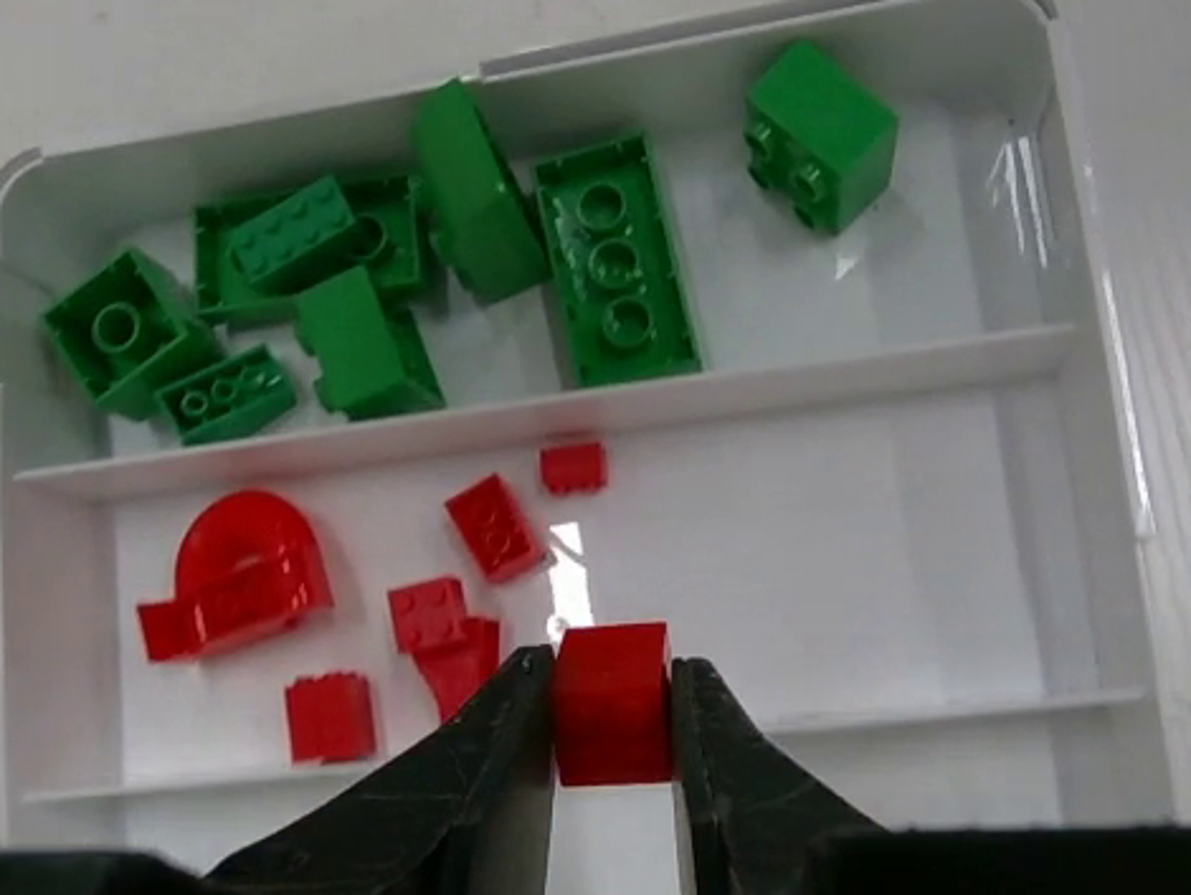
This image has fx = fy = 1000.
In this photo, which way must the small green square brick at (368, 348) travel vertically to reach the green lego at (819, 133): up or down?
up
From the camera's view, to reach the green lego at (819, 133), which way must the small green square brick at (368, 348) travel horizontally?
right
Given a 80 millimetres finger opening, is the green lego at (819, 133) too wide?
no
